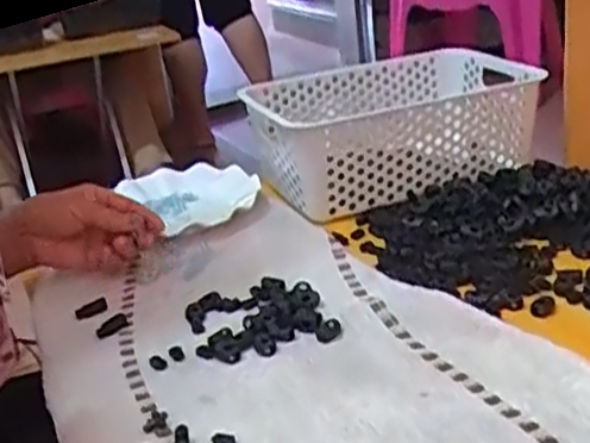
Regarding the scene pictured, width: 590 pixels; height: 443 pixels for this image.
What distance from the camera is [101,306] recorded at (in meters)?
0.718

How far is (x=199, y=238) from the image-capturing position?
2.802 ft

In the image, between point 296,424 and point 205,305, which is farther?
point 205,305

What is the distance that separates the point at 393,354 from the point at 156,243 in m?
0.300

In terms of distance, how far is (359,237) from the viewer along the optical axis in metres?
0.803

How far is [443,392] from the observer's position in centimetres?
57.5

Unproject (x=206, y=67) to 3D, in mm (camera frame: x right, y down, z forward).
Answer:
(-249, -432, 2329)

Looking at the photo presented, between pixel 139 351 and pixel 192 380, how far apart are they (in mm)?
58

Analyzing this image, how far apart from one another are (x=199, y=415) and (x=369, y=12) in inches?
91.50

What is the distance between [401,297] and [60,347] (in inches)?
11.73

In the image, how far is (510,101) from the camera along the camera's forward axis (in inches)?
34.35

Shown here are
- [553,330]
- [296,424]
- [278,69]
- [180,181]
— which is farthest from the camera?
[278,69]

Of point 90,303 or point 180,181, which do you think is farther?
point 180,181

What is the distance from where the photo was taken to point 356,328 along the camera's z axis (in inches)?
25.58

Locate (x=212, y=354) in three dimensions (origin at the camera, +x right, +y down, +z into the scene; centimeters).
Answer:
(-6.4, 10.2, 64.0)

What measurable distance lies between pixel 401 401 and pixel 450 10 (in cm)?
246.6

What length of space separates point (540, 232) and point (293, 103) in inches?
12.79

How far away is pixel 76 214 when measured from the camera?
28.30 inches

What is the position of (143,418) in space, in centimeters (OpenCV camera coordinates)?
(-10.6, 13.8, 58.2)

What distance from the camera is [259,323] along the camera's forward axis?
669 millimetres

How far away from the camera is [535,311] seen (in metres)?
0.658

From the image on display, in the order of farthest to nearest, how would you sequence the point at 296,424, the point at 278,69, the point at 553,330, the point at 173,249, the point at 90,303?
the point at 278,69
the point at 173,249
the point at 90,303
the point at 553,330
the point at 296,424

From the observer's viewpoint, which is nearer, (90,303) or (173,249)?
(90,303)
